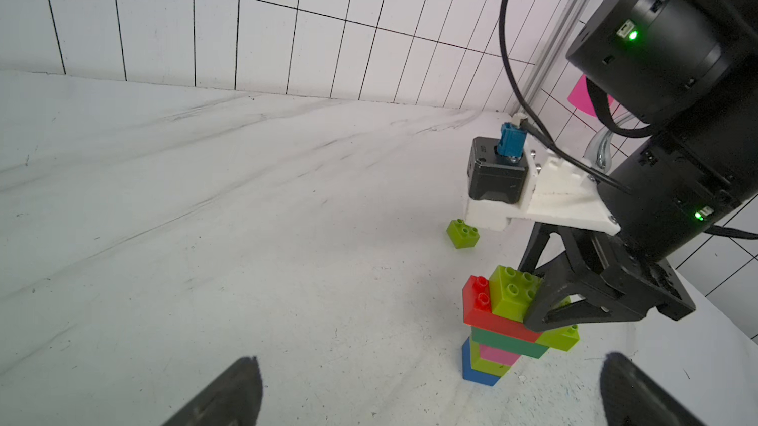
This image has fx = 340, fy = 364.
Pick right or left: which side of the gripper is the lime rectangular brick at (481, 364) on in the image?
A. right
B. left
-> A. right
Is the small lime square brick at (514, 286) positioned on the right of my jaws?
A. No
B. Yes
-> B. Yes
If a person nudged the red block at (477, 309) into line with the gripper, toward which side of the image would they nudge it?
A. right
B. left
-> B. left
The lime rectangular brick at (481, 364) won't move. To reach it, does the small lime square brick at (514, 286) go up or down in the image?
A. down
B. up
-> A. down
